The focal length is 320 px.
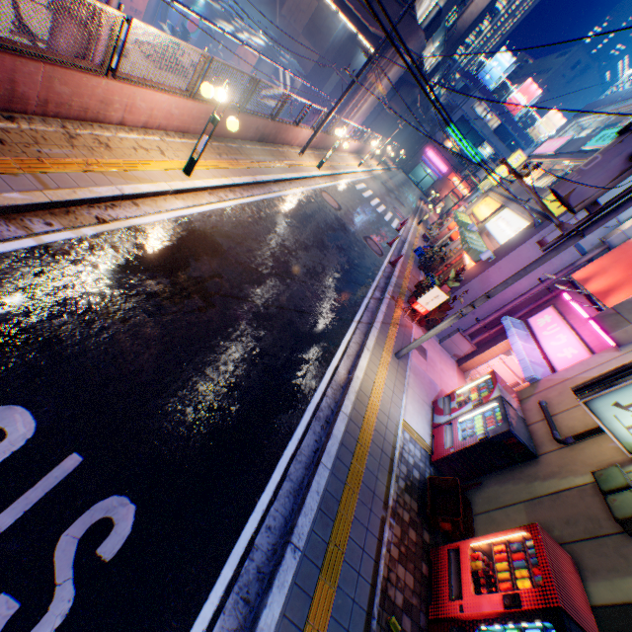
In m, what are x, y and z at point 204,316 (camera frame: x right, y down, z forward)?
(-2.14, 0.01, 6.07)

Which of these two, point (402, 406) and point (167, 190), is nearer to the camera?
point (167, 190)

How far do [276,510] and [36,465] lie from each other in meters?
3.06

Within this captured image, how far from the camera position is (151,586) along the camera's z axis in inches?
133

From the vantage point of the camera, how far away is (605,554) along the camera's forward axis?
189 inches

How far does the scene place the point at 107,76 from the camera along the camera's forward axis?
6.31 metres

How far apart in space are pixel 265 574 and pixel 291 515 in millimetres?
827

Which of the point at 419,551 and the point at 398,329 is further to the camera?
the point at 398,329

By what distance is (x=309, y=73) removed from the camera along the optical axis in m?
35.3

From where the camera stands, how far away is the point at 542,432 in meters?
7.18

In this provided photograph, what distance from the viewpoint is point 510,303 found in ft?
39.0

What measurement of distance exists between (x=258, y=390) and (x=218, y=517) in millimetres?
2132

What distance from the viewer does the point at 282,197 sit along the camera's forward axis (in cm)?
1219

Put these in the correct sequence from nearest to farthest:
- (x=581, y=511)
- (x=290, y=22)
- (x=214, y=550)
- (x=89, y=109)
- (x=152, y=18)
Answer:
(x=214, y=550) < (x=581, y=511) < (x=89, y=109) < (x=152, y=18) < (x=290, y=22)

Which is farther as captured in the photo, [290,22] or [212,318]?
[290,22]

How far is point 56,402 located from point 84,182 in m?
4.19

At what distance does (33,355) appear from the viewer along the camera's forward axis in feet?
12.8

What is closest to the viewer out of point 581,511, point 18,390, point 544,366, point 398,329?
point 18,390

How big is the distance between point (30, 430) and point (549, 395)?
9931mm

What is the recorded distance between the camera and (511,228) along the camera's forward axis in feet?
45.4

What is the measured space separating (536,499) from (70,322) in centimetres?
866

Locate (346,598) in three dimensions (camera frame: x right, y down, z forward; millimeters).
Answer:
(422, 3966, 4430)

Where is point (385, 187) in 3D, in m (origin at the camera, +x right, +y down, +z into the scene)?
(6.92, -12.81, 31.42)
